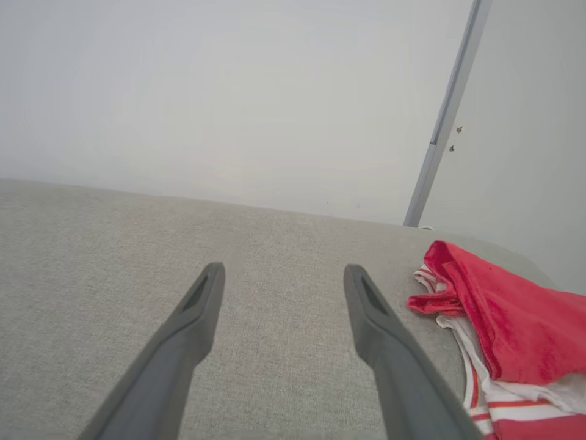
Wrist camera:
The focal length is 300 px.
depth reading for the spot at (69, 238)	32.4cm
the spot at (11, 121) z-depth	58.1cm
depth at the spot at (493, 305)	25.1cm
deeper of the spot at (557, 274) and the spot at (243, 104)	the spot at (557, 274)
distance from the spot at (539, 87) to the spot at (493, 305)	57.3cm
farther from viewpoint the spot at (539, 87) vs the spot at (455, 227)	the spot at (455, 227)
